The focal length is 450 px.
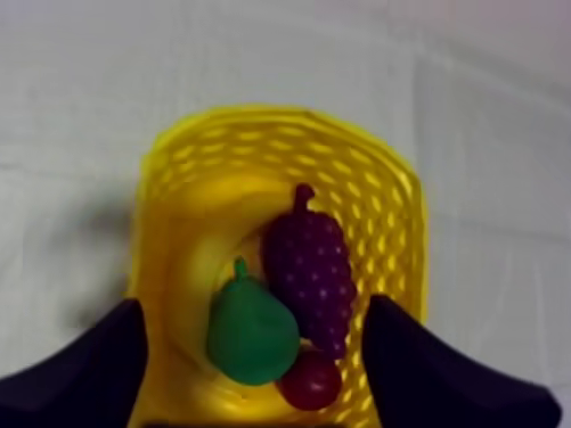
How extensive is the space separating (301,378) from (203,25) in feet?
0.999

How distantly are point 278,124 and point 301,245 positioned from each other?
0.087 metres

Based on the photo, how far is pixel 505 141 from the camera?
0.450 m

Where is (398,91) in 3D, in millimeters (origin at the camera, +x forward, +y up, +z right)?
(417, 121, 112)

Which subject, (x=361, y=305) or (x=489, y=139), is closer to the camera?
(x=361, y=305)

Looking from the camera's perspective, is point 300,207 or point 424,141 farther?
point 424,141

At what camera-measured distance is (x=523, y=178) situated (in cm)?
44.8

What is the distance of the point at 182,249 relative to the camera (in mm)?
313

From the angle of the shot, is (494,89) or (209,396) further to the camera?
(494,89)

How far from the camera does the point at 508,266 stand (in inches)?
16.47

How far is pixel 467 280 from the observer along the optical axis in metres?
0.398

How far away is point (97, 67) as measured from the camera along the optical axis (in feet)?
1.095

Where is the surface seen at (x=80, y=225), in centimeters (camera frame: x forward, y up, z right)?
(31.0, -0.9, -15.5)

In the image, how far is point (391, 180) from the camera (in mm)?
298

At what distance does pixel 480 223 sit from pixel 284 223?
0.719 feet

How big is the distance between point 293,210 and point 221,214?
54mm

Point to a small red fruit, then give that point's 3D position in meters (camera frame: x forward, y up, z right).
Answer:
(312, 380), at (0.265, -0.105, 0.018)

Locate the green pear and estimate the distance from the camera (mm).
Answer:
[251, 337], 262 mm

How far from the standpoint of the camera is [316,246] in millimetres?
309

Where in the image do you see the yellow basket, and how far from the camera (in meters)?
[276,118], 0.265 meters
